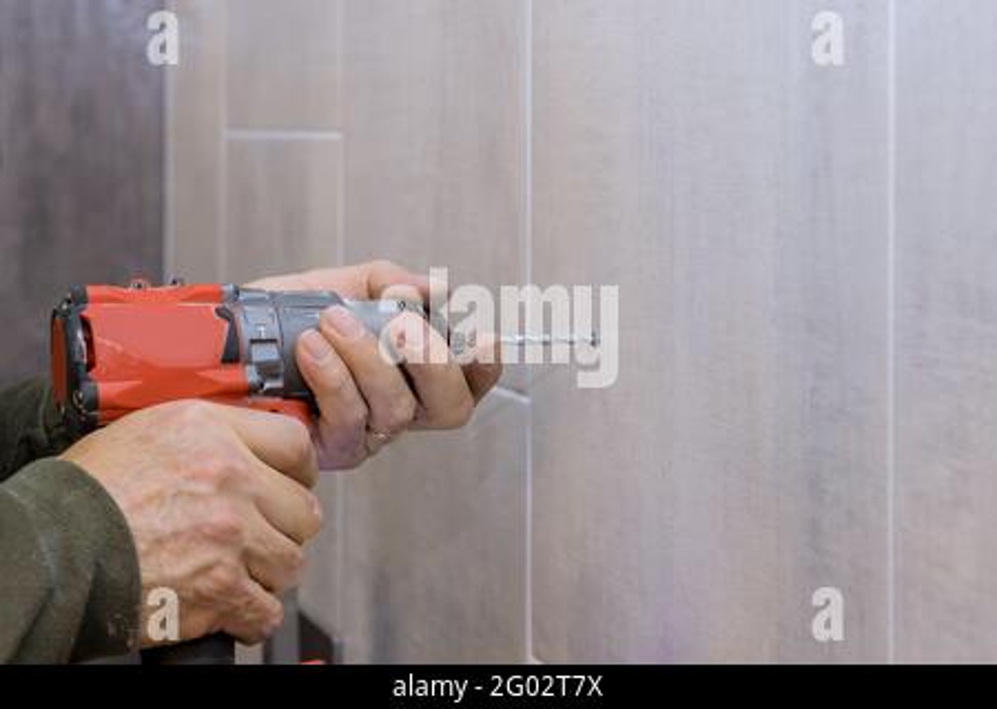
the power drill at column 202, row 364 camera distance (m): 0.823
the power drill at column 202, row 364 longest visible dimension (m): 0.227
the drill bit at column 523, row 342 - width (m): 0.005
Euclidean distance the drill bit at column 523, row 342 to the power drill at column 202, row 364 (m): 0.175
